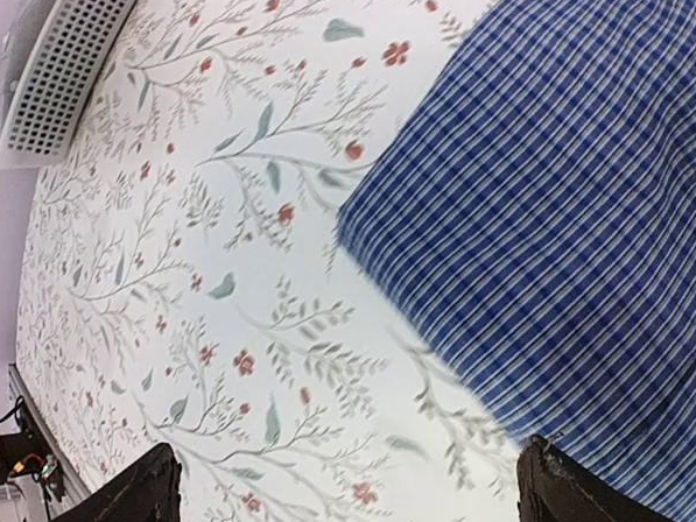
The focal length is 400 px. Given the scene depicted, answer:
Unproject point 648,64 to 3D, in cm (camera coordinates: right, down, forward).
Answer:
(11.1, -7.2, 10.5)

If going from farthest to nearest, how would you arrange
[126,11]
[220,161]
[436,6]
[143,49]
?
[126,11] → [143,49] → [220,161] → [436,6]

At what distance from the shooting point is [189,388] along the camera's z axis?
0.257m

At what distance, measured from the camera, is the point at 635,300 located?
108 mm

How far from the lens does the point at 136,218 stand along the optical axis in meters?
0.310

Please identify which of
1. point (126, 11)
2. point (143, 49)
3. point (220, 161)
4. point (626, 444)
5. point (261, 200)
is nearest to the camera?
point (626, 444)

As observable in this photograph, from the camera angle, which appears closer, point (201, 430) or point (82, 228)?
point (201, 430)

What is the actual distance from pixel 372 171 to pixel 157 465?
13.5 centimetres

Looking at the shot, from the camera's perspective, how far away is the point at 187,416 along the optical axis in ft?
0.845

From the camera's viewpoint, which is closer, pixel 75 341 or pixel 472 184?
pixel 472 184

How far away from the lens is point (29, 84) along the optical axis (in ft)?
1.054

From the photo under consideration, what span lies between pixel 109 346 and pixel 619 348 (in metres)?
0.386

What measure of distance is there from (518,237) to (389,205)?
5.4 centimetres

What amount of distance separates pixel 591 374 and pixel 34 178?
2.538 ft

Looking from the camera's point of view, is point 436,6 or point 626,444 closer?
point 626,444

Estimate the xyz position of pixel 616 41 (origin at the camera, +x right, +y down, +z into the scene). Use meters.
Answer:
(0.102, -0.083, 0.111)

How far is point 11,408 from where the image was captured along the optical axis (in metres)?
0.561

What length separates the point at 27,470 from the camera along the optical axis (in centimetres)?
40.3

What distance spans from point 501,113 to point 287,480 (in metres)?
0.220

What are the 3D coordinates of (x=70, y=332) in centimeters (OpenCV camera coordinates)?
(-32.0, 8.2, 37.7)

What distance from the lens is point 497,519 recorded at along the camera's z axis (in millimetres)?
149

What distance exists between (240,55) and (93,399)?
358 mm

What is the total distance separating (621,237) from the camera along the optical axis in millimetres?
112
